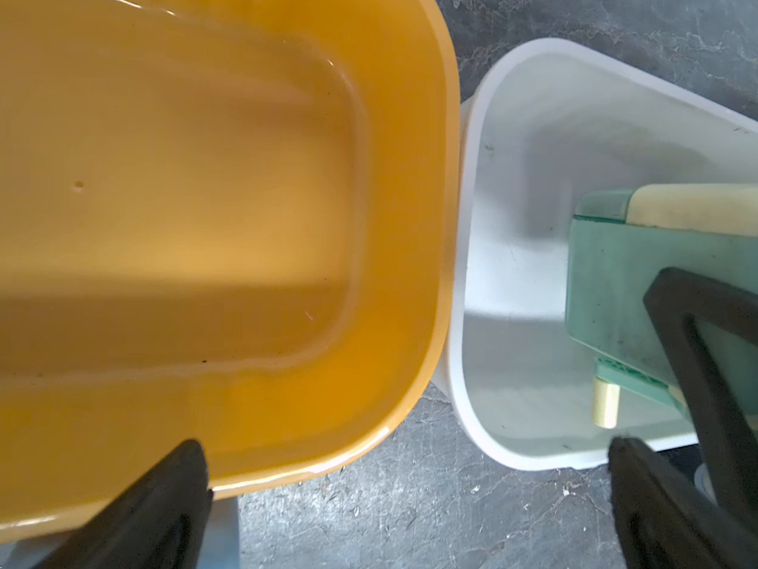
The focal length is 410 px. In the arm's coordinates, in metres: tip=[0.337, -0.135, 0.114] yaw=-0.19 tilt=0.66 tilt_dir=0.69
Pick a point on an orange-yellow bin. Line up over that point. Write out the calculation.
Orange-yellow bin: at (138, 85)
Where the gripper would land: (320, 376)
Gap right in the image ≈ -0.065 m
Gap up in the image ≈ 0.106 m
Image right, in the arm's axes = (cos(yaw), sin(yaw)) = (cos(-0.19), sin(-0.19)) = (0.982, -0.189)
Image up, in the arm's axes = (-sin(yaw), cos(yaw)) = (0.189, 0.982)
Move = gap right × image right + gap up × image up = -0.065 × (0.982, -0.189) + 0.106 × (0.189, 0.982) = (-0.044, 0.116) m
New position = tip + move = (0.337, -0.135) + (-0.044, 0.116) = (0.293, -0.019) m
Distance to move = √((-0.044)² + 0.116²) = 0.124 m
Lined up before moving (within 0.02 m)? 0.124 ≥ 0.02, so no
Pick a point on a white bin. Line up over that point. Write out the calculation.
White bin: at (573, 124)
Where the gripper would land: (320, 376)
Gap right in the image ≈ 0.147 m
Gap up in the image ≈ 0.114 m
Image right, in the arm's axes = (cos(yaw), sin(yaw)) = (cos(-0.19), sin(-0.19)) = (0.982, -0.189)
Image up, in the arm's axes = (-sin(yaw), cos(yaw)) = (0.189, 0.982)
Move = gap right × image right + gap up × image up = 0.147 × (0.982, -0.189) + 0.114 × (0.189, 0.982) = (0.166, 0.084) m
New position = tip + move = (0.337, -0.135) + (0.166, 0.084) = (0.503, -0.051) m
Distance to move = √(0.166² + 0.084²) = 0.186 m
Lined up before moving (within 0.02 m)? 0.186 ≥ 0.02, so no
